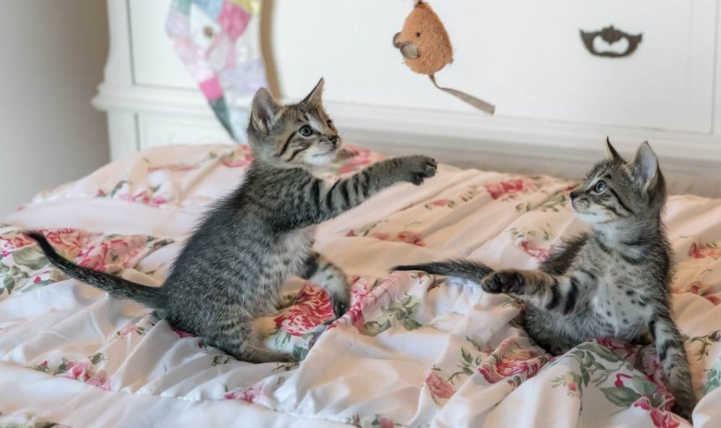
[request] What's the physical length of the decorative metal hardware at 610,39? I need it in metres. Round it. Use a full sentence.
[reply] The length of the decorative metal hardware at 610,39 is about 0.08 metres.
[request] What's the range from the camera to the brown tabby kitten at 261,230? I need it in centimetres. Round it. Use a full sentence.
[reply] Seen from the camera, the brown tabby kitten at 261,230 lies at a depth of 142 centimetres.
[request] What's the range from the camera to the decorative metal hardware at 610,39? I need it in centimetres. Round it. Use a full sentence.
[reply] In camera coordinates, the decorative metal hardware at 610,39 has a depth of 186 centimetres.
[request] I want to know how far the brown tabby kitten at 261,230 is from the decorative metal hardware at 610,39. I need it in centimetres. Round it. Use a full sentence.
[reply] The segment joining the brown tabby kitten at 261,230 and the decorative metal hardware at 610,39 has a length of 67 centimetres.
